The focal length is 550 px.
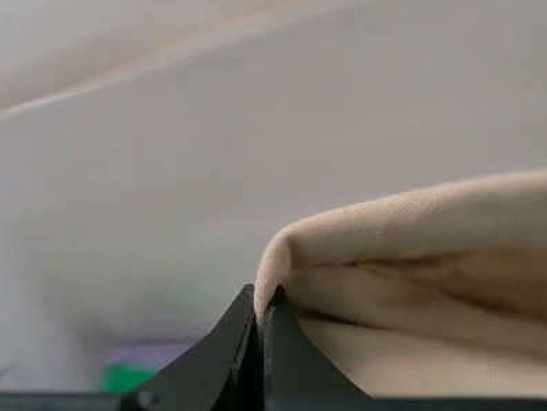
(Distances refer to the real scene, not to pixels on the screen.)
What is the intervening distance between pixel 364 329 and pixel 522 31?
0.417 m

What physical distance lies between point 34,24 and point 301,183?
1.237ft

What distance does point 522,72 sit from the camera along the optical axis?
0.498m

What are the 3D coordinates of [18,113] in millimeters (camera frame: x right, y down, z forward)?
(-351, -126, 762)

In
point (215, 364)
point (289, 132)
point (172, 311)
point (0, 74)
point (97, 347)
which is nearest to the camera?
point (215, 364)

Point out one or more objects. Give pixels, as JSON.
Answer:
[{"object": "tan shirt", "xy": [496, 246]}]

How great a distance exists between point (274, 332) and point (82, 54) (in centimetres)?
65.1

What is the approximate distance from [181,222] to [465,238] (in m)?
0.692

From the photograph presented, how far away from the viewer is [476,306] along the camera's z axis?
6.41 inches

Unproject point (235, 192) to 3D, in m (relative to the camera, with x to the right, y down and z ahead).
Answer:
(-0.050, -0.017, 0.722)

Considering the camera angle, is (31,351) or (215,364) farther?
(31,351)

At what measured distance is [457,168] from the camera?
58.8cm

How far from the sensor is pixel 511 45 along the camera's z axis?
485 mm

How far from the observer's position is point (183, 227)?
0.807 m

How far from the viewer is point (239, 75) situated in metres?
0.601

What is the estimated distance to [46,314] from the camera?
1060mm

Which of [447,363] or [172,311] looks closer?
[447,363]

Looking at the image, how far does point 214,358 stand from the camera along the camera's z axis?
91 mm
